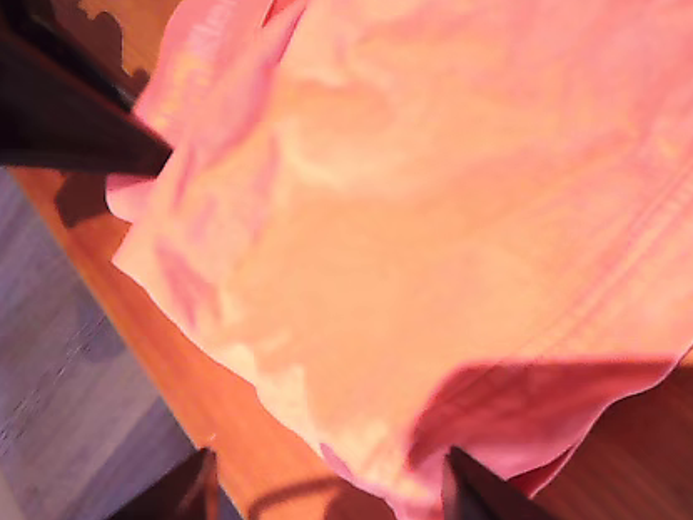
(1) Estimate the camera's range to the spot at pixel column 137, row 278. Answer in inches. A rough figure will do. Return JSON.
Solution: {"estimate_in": 10}
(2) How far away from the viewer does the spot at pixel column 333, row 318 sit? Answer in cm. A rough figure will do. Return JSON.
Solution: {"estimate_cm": 22}
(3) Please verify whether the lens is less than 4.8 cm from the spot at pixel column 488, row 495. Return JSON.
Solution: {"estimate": false}
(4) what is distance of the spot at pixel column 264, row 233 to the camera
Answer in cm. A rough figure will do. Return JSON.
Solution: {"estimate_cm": 24}
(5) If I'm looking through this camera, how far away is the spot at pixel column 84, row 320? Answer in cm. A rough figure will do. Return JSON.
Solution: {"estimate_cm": 130}
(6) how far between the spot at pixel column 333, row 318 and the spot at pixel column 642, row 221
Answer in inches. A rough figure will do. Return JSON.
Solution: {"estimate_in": 3}
